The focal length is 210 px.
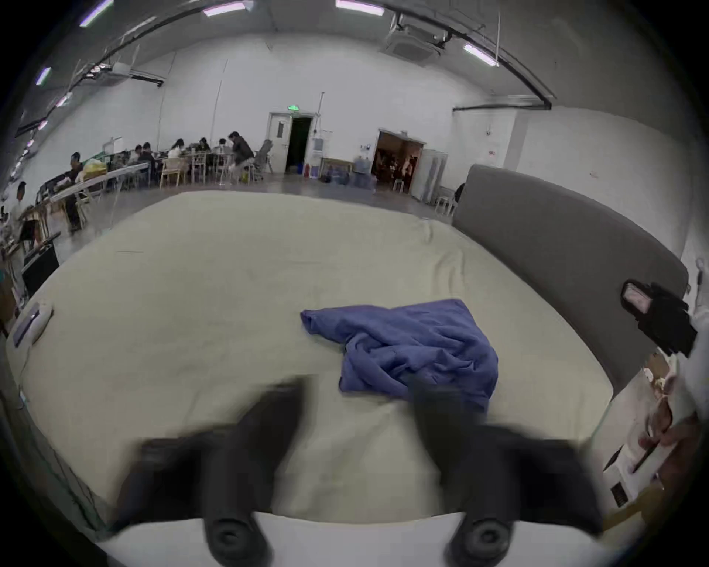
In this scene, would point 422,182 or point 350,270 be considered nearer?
point 350,270

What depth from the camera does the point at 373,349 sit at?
28.9 cm

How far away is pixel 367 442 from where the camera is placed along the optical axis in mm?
206

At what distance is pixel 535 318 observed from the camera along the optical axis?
1.764ft

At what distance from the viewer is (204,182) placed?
3.684m

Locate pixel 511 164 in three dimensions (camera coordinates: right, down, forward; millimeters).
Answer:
(5497, -4210, 5254)

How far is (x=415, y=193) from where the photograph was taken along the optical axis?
21.286 ft

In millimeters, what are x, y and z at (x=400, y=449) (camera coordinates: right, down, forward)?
(56, 203, 203)

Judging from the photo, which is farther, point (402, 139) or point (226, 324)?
point (402, 139)

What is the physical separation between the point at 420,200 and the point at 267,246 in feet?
21.961

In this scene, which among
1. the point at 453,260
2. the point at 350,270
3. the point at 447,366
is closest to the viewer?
the point at 447,366

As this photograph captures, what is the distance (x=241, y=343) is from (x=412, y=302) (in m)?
0.367

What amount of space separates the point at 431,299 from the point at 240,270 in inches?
18.35

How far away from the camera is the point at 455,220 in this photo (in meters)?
1.376

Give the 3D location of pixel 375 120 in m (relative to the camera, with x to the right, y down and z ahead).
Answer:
(0.658, -5.150, 5.306)

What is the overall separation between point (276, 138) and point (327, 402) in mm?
7253

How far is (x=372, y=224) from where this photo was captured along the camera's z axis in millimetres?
955

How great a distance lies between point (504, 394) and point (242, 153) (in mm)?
4948

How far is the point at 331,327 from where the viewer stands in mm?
318

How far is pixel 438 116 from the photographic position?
5.310 metres

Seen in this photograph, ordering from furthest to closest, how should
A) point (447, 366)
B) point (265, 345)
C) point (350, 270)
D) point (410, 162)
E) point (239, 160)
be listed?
point (410, 162)
point (239, 160)
point (350, 270)
point (265, 345)
point (447, 366)

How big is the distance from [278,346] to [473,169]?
1.536 metres

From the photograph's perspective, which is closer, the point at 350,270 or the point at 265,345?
the point at 265,345
